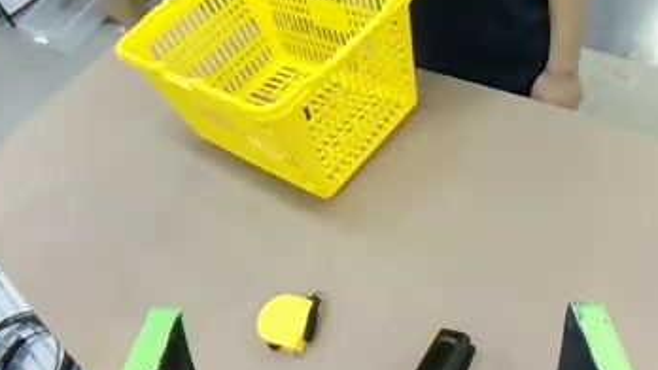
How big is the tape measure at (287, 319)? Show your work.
Actual size: about 6.2 cm
Endpoints: (282, 350), (292, 294)
Size in the image = sqrt((292 - 282)^2 + (350 - 294)^2) = 57 px
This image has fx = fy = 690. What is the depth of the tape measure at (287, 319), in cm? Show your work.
Depth = focal length * actual size / size in the image = 690 * 6.2 / 57 = 75.1 cm
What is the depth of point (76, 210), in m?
1.112
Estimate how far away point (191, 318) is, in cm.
82.4
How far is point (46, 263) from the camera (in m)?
1.036
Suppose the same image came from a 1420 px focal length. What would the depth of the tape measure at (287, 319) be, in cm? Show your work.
Depth = focal length * actual size / size in the image = 1420 * 6.2 / 57 = 154.5 cm
